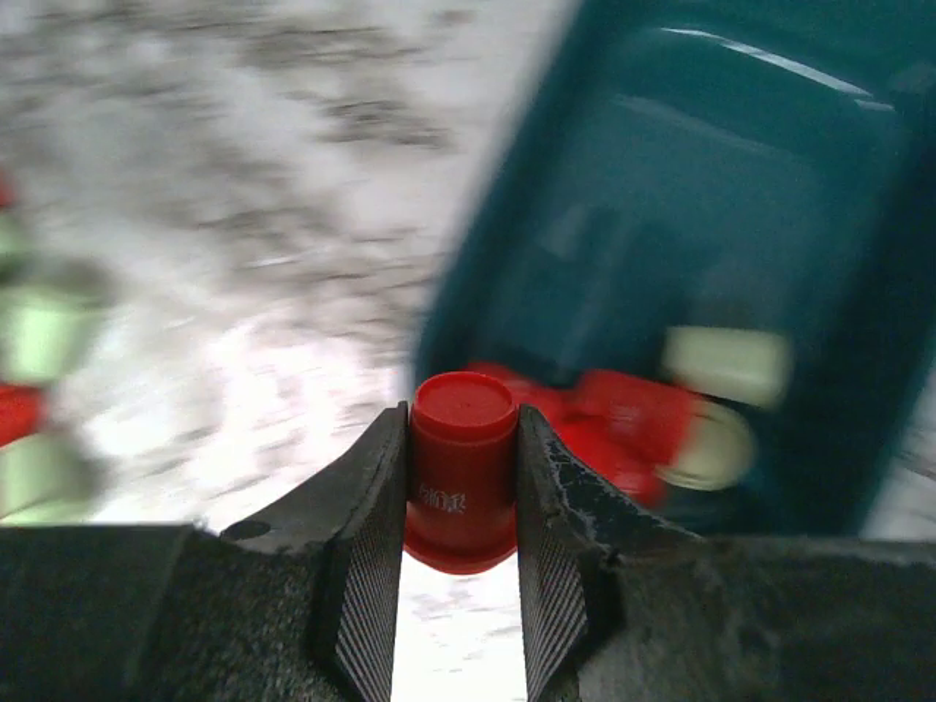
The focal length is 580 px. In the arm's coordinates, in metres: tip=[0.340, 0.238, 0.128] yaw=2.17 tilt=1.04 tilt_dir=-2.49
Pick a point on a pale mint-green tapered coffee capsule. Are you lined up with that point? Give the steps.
Pale mint-green tapered coffee capsule: pixel (53, 310)
Where the gripper would land if it went straight down: (449, 423)
Offset right in the image ≈ -0.192 m
Offset up in the image ≈ 0.055 m
Image right, in the arm's axes = (cos(yaw), sin(yaw)) = (cos(2.17), sin(2.17)) = (-0.564, 0.826)
Image up, in the arm's axes = (-sin(yaw), cos(yaw)) = (-0.826, -0.564)
Move = offset right * image right + offset up * image up = -0.192 * (-0.564, 0.826) + 0.055 * (-0.826, -0.564) = (0.063, -0.190) m
New position = tip + move = (0.340, 0.238) + (0.063, -0.190) = (0.403, 0.048) m
Distance to move = sqrt(0.063^2 + (-0.190)^2) = 0.200 m
Lined up (within 0.02 m)? 0.200 >= 0.02, so no
